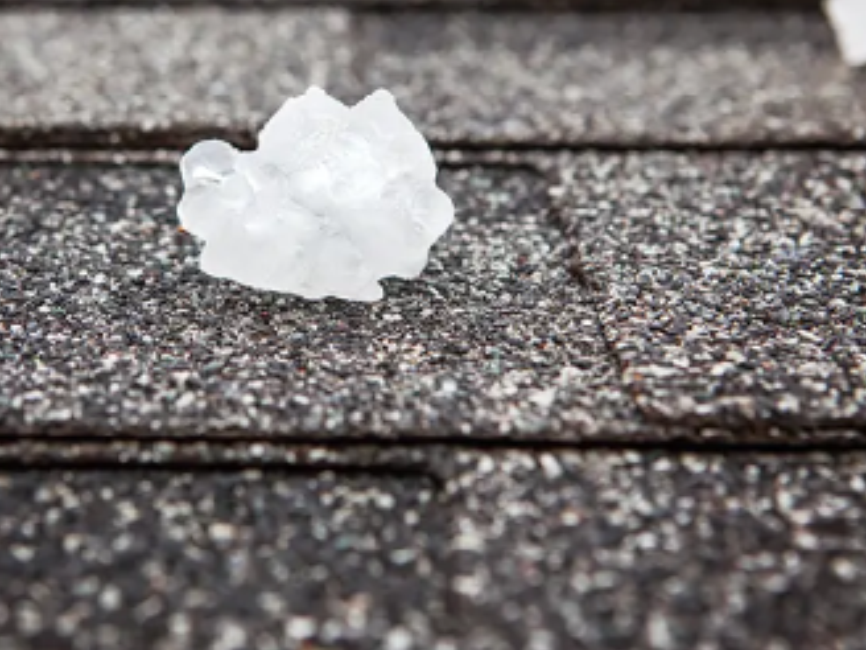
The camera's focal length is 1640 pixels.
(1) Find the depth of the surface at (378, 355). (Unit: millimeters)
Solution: Roughly 305 millimeters.
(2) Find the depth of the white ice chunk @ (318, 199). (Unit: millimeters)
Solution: Roughly 322 millimeters.
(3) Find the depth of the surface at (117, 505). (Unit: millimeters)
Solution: Roughly 271 millimeters.
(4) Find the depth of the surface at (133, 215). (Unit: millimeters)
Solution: Roughly 357 millimeters.
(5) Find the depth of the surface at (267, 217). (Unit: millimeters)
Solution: Roughly 322 millimeters.
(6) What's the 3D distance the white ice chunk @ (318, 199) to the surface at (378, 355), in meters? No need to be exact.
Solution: Roughly 0.04 meters.
